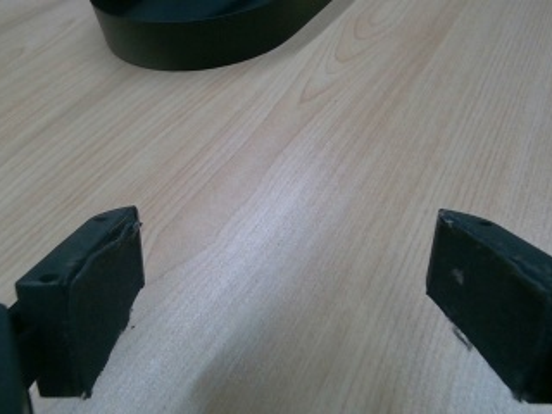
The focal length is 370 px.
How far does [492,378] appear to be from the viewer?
0.390 feet

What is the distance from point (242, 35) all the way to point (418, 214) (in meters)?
0.149

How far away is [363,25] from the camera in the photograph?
25.6 cm

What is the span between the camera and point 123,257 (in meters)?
0.082

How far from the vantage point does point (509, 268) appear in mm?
72

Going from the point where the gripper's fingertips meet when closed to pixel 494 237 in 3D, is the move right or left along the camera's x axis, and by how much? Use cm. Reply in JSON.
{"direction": "right", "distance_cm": 4.4}

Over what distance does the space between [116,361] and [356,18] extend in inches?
10.07

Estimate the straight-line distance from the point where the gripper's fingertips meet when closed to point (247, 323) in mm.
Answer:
41

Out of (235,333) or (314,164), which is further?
(314,164)

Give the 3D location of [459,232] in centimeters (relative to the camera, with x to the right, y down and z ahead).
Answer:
(4.0, 0.6, 8.5)

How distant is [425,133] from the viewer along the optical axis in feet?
0.614

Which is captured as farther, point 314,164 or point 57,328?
point 314,164

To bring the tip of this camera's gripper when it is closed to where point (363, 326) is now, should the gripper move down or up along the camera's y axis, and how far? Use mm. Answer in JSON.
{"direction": "down", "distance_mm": 34}

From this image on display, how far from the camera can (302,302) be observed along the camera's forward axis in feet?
0.445

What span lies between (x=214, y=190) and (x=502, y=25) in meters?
0.214

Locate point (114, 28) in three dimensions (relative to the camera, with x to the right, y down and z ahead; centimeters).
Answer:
(-10.1, -11.2, 22.6)

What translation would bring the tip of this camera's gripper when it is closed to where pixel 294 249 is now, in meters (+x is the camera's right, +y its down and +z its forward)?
(0.005, 0.010, 0.037)

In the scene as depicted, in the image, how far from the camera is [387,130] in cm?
19.0

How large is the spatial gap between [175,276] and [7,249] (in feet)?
0.258

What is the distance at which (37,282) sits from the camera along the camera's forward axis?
0.201 ft

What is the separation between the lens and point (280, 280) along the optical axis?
14.1 centimetres

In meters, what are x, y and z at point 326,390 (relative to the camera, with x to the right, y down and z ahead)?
(0.016, 0.057, 0.117)

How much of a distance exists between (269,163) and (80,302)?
0.410ft

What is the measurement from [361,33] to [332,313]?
7.63 inches

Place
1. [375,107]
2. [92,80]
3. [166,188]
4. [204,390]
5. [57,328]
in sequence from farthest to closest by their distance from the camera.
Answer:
[92,80], [375,107], [166,188], [204,390], [57,328]

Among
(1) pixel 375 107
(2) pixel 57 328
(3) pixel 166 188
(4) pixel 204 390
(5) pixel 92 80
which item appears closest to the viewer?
(2) pixel 57 328

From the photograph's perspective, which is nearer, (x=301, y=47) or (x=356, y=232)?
(x=356, y=232)
